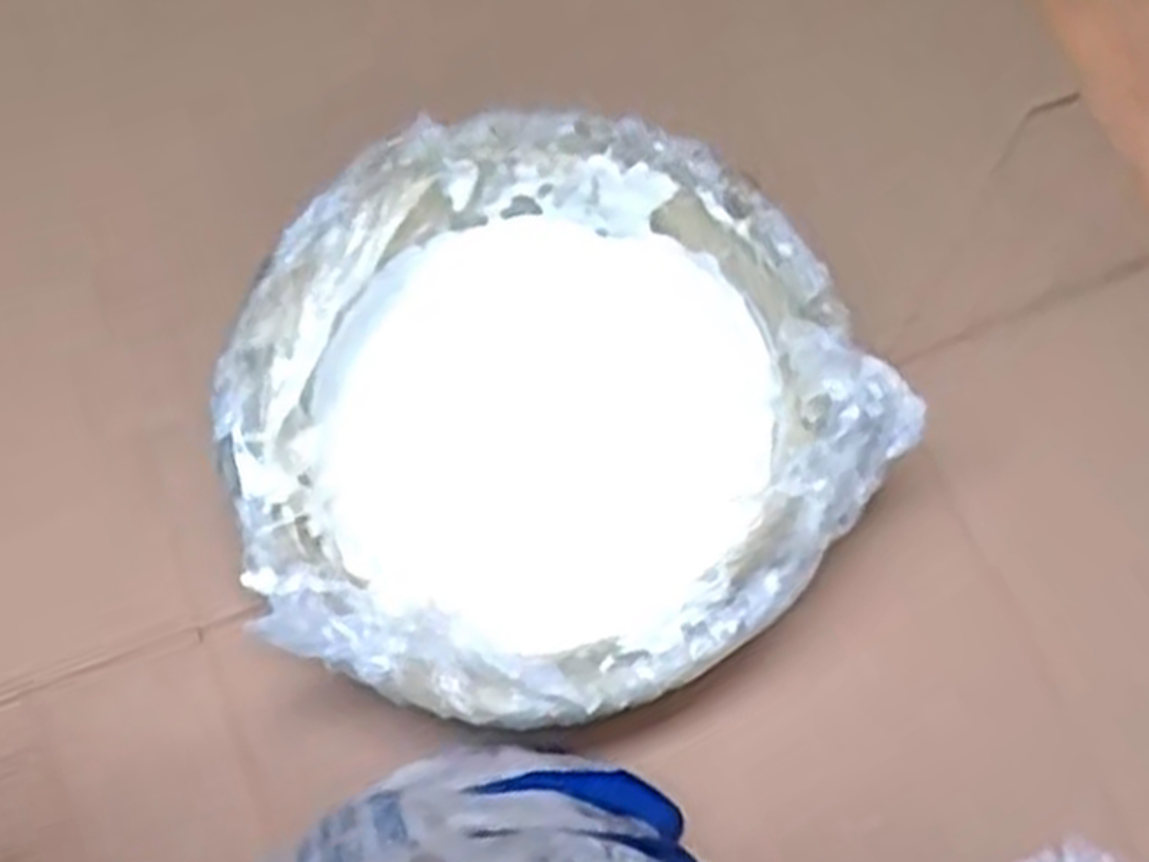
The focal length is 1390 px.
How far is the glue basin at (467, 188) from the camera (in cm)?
44.7
